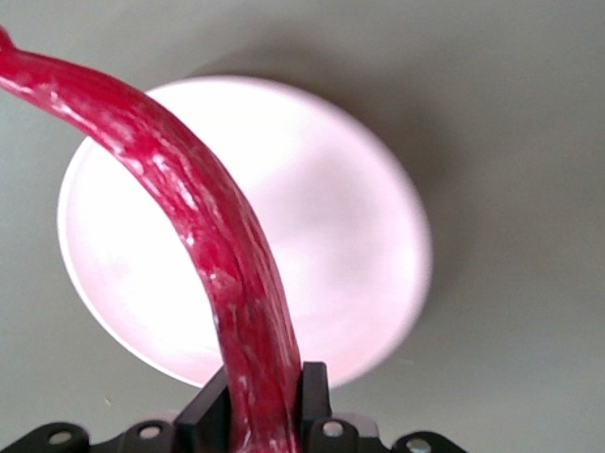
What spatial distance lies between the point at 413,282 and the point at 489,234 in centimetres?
5.1

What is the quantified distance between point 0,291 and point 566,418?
1.271 ft

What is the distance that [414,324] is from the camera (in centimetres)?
31.4

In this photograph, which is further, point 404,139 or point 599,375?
point 599,375

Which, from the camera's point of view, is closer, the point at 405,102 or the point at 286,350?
the point at 286,350

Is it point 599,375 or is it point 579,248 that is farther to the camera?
point 599,375

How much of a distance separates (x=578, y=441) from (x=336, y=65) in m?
0.297

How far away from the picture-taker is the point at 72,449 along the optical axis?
0.108 meters

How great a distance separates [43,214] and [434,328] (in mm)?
249

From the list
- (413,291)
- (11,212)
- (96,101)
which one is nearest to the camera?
(96,101)

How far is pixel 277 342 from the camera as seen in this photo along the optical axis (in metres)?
0.134

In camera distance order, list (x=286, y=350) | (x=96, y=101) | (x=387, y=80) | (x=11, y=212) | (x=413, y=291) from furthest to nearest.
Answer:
(x=11, y=212), (x=413, y=291), (x=387, y=80), (x=286, y=350), (x=96, y=101)

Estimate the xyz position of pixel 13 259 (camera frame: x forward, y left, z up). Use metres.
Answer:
(0.330, 0.189, -0.021)

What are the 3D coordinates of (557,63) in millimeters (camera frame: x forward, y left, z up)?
(229, -117, 75)

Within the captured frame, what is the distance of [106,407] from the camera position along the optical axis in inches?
15.38

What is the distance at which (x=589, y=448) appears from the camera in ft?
1.138

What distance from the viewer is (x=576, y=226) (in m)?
0.268

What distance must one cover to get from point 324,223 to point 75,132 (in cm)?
14.8

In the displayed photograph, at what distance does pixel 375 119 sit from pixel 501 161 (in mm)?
67

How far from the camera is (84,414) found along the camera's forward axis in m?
0.399

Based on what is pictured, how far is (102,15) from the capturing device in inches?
9.59

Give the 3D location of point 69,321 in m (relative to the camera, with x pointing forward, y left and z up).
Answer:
(0.351, 0.161, -0.066)

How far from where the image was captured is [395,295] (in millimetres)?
279
